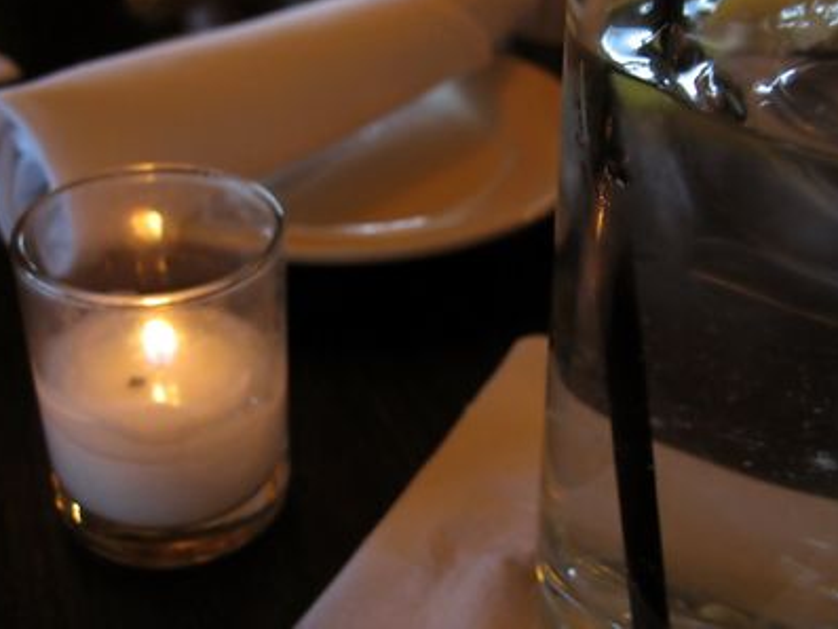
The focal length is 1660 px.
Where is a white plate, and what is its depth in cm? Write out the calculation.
Pixel: (431, 172)
Edges: (288, 235), (558, 117)
Size in the image = √((558 − 288)² + (235 − 117)²) = 295 px
Physical size ≈ 7.3 cm
Distance = focal length × physical size ÷ size in the image = 1660 × 7.3 ÷ 295 = 41.1 cm
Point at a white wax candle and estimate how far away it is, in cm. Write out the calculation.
Pixel: (163, 412)
Edges: (41, 408), (283, 416)
Size in the image = √((283 − 41)² + (416 − 408)²) = 242 px
Physical size ≈ 4.5 cm
Distance = focal length × physical size ÷ size in the image = 1660 × 4.5 ÷ 242 = 30.9 cm
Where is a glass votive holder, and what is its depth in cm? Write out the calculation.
Pixel: (159, 359)
Edges: (142, 169), (176, 566)
Size in the image = √((176 − 142)² + (566 − 169)²) = 398 px
Physical size ≈ 7.4 cm
Distance = focal length × physical size ÷ size in the image = 1660 × 7.4 ÷ 398 = 30.9 cm
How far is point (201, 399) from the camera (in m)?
0.311
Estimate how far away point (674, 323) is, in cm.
27.3
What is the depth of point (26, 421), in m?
0.333
